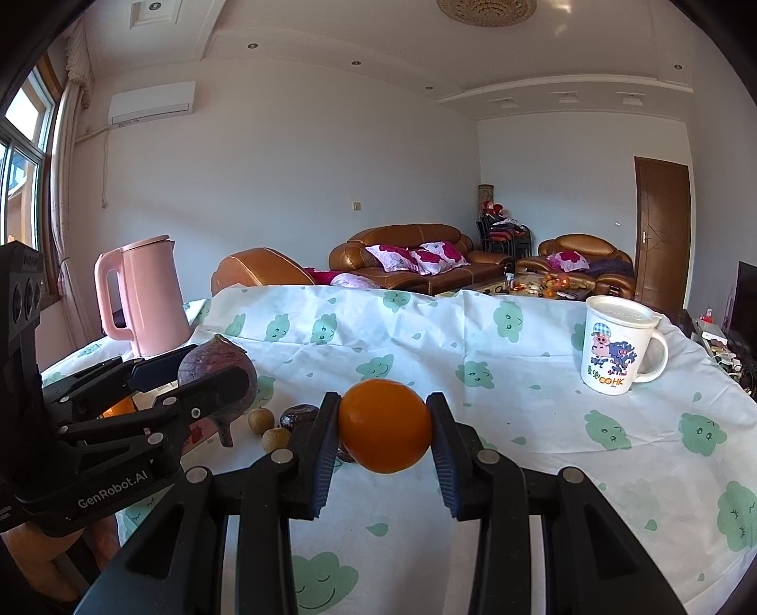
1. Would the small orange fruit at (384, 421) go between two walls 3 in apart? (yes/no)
Yes.
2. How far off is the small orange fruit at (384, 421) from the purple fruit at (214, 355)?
Approximately 4.1 in.
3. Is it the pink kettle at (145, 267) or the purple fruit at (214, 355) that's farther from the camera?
The pink kettle.
